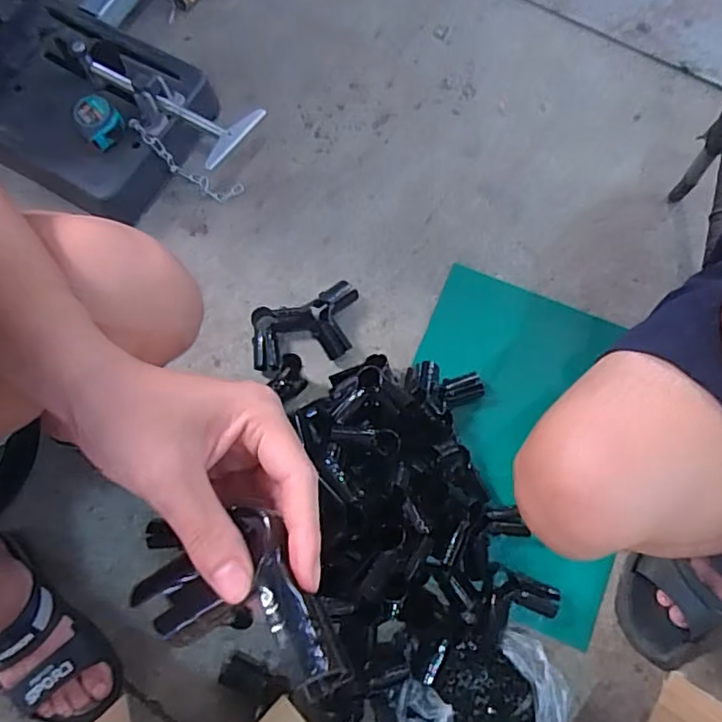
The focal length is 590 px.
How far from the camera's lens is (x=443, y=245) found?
83.5 cm

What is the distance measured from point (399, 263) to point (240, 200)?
0.251 metres

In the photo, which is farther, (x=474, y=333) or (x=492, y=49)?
(x=492, y=49)

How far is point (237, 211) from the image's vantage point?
0.859m

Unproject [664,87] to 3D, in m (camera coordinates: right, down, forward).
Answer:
(0.463, -0.417, 0.898)

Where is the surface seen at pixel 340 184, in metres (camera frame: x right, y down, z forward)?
(-0.031, -0.260, 0.869)

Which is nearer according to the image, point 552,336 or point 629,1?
point 552,336

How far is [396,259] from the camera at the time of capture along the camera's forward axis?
830 mm

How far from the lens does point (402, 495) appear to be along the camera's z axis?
0.638m

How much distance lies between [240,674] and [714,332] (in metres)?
0.595

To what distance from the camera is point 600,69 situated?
917mm

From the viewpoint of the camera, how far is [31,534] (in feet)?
2.389

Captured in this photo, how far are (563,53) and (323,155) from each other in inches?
16.28

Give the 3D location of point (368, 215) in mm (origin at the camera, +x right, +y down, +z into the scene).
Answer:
(11, -211, 852)

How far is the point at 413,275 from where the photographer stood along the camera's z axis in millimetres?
823

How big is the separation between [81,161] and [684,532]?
2.752 ft

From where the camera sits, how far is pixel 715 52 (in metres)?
0.918

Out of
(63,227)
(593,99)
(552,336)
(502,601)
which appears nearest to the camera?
(63,227)

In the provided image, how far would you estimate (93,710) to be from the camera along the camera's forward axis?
663 millimetres

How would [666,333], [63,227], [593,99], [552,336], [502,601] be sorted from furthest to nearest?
[593,99] > [552,336] > [502,601] > [666,333] > [63,227]

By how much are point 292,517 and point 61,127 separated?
31.04 inches

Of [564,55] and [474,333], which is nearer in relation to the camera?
[474,333]

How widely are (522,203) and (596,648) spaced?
1.931 feet
